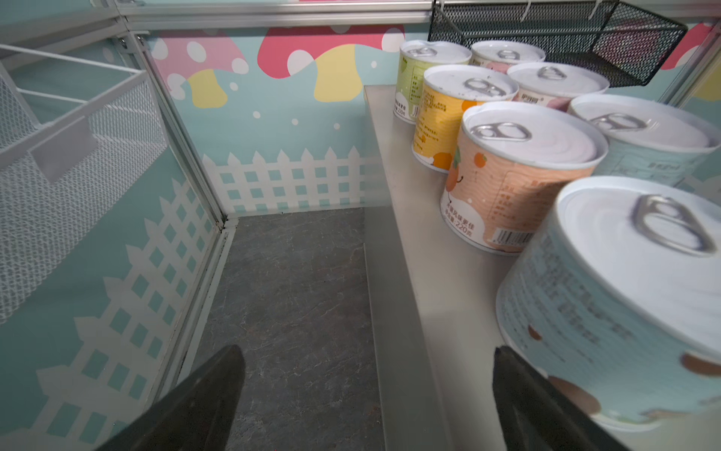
Q: Please compare the point at [472, 354] and the point at [179, 127] and say which is nearer to the camera. Tell me briefly.
A: The point at [472, 354] is closest.
Q: Find the depth of the point at [560, 378]. Give it in cm. Tell me briefly.
A: Roughly 10.0 cm.
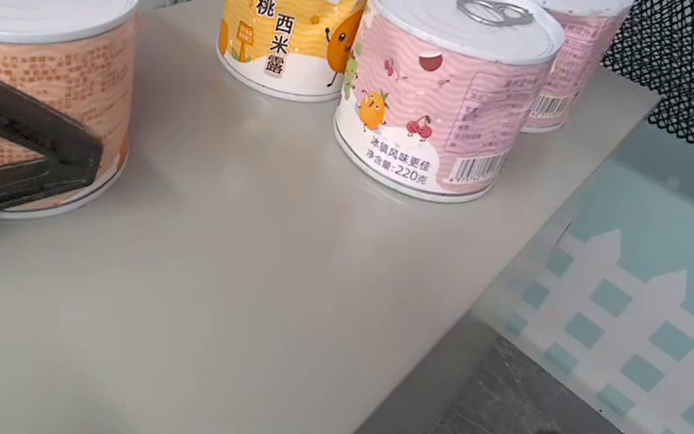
Q: Please compare the point at [101, 48] and the point at [334, 60] and say which is nearer to the camera. Tell me briefly.
A: The point at [101, 48] is closest.
Q: Find the depth of the point at [585, 8]. Give it in cm. Tell me briefly.
A: Roughly 26.9 cm.
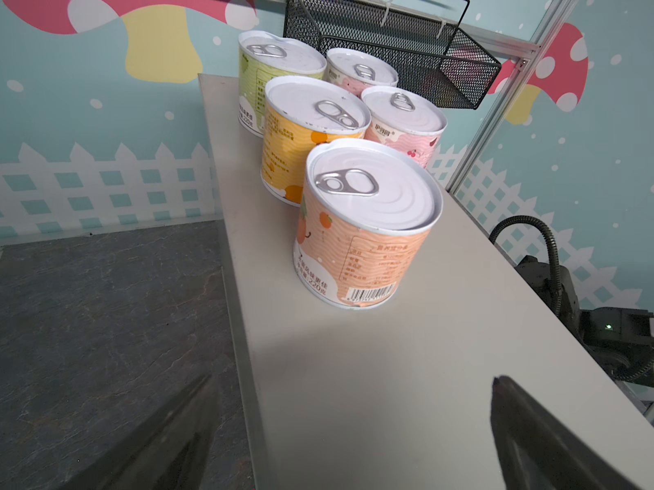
Q: Please compare the point at [292, 275] and the point at [297, 79] and say which is nearer to the camera. Tell me briefly.
A: The point at [292, 275] is closest.
Q: Find the depth of the point at [272, 166]. Give it in cm. Tell me briefly.
A: Roughly 20.0 cm.
